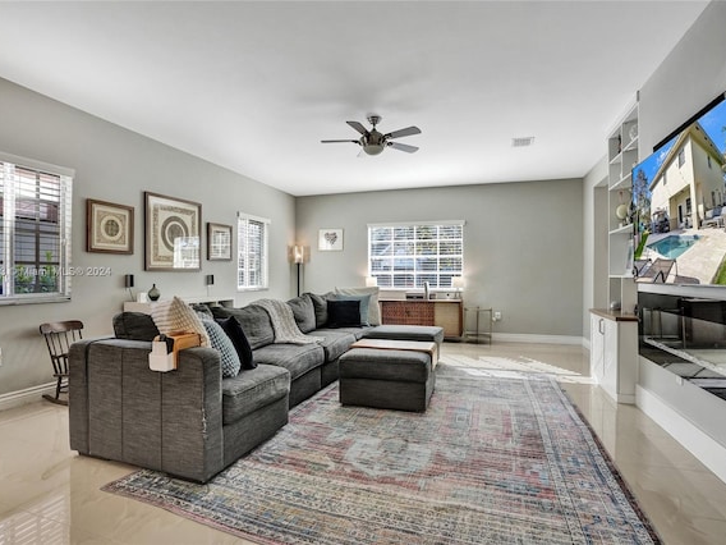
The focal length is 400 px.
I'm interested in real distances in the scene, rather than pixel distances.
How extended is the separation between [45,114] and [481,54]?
391cm

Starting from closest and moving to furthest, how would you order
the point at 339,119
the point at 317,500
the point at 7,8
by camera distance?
the point at 317,500 < the point at 7,8 < the point at 339,119

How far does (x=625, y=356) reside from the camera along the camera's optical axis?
3615mm

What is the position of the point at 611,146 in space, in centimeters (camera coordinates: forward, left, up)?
(444, -276, 140)

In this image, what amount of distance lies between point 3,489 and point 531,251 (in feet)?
23.0

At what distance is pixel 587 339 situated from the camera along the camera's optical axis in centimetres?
634

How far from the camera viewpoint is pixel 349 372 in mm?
3430

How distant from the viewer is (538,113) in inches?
161

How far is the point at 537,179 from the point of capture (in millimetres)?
6844

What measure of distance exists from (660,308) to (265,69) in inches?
140

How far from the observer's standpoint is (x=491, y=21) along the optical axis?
2.61m

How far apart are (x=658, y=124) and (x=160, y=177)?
517cm

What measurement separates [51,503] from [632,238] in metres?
4.84

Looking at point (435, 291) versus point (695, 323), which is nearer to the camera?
point (695, 323)

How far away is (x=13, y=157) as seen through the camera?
11.0 feet

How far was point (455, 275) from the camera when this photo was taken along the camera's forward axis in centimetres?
741

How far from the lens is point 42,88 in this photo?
3.50 meters

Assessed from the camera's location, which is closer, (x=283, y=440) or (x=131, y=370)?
(x=131, y=370)

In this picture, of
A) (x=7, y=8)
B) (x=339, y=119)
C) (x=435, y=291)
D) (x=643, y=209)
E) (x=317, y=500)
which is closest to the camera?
(x=317, y=500)

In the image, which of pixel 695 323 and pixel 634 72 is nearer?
pixel 695 323

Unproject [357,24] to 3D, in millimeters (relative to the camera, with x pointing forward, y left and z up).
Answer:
(2628, 40, 1643)

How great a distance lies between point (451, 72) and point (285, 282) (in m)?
5.51

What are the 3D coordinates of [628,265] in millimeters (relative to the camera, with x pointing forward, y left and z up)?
(3917, -2591, 70)
